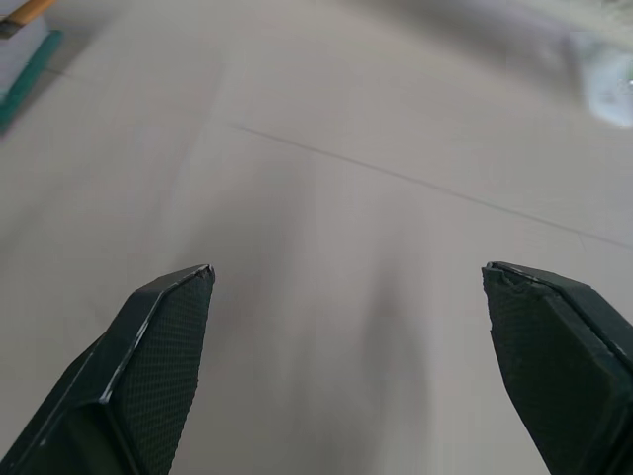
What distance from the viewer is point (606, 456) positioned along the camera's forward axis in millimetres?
58

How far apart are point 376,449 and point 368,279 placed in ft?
0.209

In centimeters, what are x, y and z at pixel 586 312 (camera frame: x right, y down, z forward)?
(4.7, 1.3, 6.6)

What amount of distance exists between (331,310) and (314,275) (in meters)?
0.016

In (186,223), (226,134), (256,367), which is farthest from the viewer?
(226,134)

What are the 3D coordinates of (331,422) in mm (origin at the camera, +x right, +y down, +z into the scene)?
(7, 59, 124)

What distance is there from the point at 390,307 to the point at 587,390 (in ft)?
0.316

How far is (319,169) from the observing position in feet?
0.640

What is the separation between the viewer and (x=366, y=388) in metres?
0.135

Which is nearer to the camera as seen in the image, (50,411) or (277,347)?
(50,411)

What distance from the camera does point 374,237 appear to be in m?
0.177

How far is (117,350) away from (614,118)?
1.310ft

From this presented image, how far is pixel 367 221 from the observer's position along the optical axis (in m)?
0.182

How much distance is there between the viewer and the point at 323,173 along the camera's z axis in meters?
0.194

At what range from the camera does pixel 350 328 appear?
14.7cm

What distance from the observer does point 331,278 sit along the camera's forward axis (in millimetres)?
159

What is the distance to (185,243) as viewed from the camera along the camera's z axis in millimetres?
149

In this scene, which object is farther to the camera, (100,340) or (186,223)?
(186,223)

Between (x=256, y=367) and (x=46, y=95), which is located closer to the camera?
(x=256, y=367)

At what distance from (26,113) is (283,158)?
0.374 feet

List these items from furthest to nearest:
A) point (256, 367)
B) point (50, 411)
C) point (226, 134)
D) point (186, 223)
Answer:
point (226, 134) > point (186, 223) > point (256, 367) > point (50, 411)

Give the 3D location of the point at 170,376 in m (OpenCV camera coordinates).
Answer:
(-0.026, 0.026, 0.072)

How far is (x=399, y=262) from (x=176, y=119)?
0.126 m
